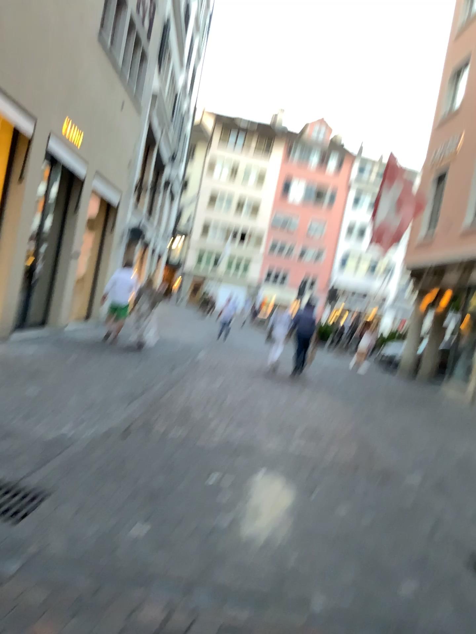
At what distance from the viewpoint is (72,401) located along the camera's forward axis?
170 inches

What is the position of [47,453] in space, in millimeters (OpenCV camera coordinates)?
(-1249, 942, 3461)

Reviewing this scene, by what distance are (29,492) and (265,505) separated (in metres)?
1.30

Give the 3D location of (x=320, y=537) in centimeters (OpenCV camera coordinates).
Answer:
(42, 115, 266)

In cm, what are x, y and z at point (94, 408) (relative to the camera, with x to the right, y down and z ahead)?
(-115, 80, 425)

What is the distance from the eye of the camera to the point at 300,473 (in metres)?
3.37

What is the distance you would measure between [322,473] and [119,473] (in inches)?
50.5

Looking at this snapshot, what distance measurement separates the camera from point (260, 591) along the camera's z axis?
2.27m

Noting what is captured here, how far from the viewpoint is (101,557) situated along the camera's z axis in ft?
7.40

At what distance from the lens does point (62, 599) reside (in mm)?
2344

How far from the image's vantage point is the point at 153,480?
3.12 meters

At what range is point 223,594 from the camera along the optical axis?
2.29m

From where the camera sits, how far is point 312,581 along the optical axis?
231cm

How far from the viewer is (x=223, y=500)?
2.95 m
